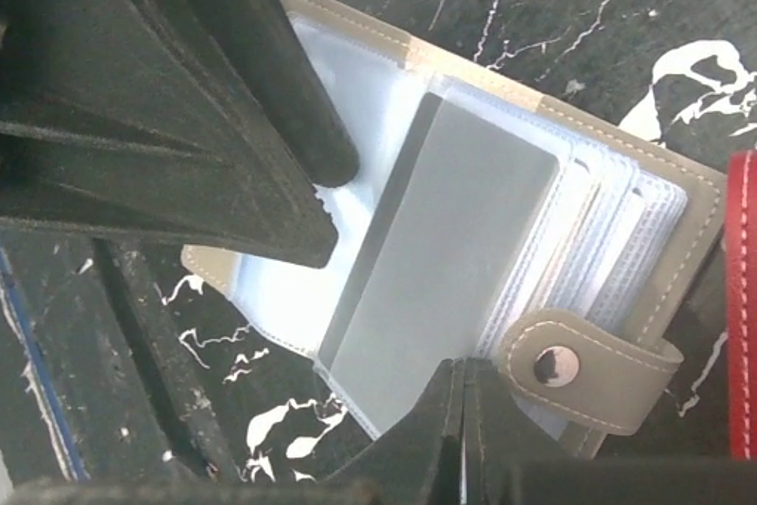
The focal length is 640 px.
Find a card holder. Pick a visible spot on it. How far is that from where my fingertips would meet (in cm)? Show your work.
Where the fingertips would meet: pixel (465, 373), depth ≈ 14.9 cm
Card holder: pixel (605, 291), depth ≈ 14.4 cm
Forward = object depth - fingertip depth = 14.4 - 14.9 = -0.5 cm
Right of the fingertips ≈ 3.1 cm
Down from the fingertips ≈ -1.9 cm
Distance = sqrt(forward^2 + right^2 + down^2) = sqrt((-0.5)^2 + 3.1^2 + (-1.9)^2) = 3.7 cm
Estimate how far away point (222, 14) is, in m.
0.15
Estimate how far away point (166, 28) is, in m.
0.12
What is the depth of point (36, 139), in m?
0.14
